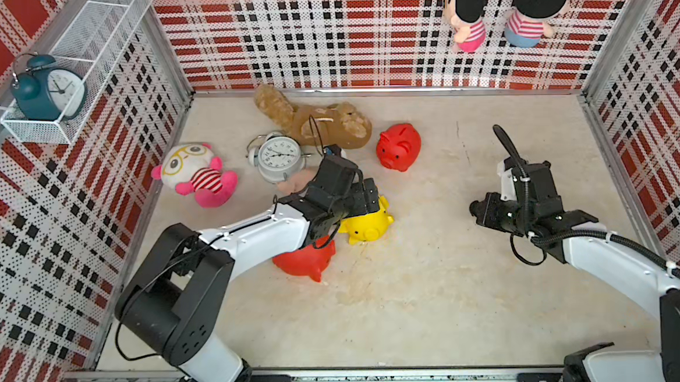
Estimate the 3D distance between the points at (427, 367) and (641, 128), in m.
0.77
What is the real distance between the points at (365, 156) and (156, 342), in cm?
69.2
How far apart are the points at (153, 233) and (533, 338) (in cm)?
83.4
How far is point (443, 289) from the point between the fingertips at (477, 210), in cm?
17.8
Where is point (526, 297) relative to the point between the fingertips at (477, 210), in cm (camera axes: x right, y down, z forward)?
8.8, 16.9, -4.6
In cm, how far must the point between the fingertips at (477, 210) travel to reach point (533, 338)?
26.2
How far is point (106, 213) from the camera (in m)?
0.92
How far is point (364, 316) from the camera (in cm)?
85.3
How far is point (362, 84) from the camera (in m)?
1.25
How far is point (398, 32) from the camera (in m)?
1.14
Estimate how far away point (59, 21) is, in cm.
76.2
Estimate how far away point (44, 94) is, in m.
0.62
